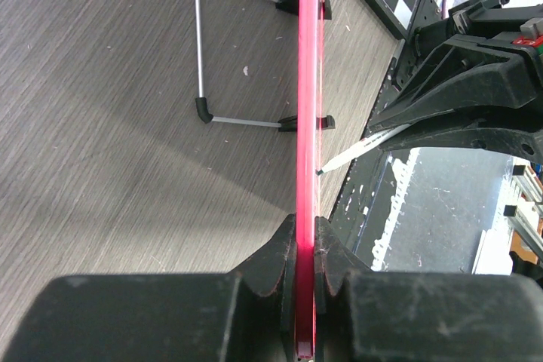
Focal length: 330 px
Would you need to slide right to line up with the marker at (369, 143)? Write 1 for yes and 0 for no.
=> 1
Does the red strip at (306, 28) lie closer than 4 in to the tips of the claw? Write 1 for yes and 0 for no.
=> 1
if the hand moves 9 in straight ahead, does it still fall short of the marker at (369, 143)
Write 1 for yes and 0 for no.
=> 0
